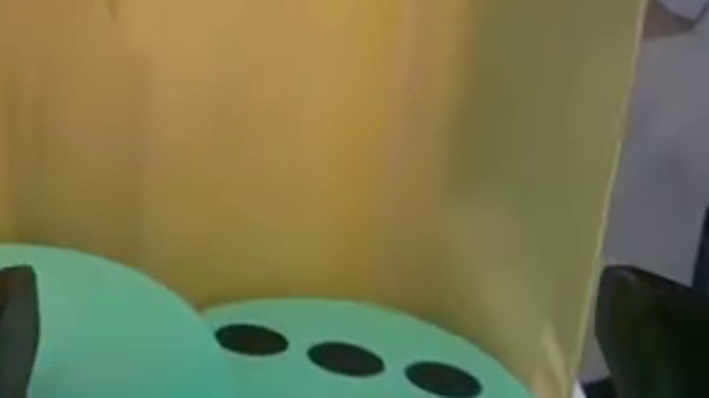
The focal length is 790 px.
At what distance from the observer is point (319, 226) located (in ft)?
0.72

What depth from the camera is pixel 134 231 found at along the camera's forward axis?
187 millimetres

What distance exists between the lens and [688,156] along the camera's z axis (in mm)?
1786

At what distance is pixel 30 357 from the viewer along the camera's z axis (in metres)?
0.10

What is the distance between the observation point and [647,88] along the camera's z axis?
1642 mm

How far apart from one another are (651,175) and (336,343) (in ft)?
5.48

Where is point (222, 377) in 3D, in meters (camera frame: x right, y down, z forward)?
(-0.023, 0.030, 0.133)

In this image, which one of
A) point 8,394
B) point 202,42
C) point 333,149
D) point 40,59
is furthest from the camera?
point 333,149

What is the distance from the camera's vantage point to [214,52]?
187mm

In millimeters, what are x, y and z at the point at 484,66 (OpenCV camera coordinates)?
(33, -35, 208)

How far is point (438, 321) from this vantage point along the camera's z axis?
226mm

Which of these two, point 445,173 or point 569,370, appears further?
point 445,173

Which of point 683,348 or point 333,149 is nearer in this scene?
point 683,348

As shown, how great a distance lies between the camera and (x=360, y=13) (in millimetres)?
209

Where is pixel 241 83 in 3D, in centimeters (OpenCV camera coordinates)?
(-2.8, -2.9, 19.3)

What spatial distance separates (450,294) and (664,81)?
1.58 m

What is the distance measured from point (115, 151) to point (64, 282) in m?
0.05

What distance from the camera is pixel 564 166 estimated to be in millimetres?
196

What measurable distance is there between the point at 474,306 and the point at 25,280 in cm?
14.2

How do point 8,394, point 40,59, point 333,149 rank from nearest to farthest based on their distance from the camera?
1. point 8,394
2. point 40,59
3. point 333,149

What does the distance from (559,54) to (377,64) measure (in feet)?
0.16

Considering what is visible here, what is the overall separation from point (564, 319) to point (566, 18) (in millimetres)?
72

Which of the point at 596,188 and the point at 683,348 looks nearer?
the point at 683,348
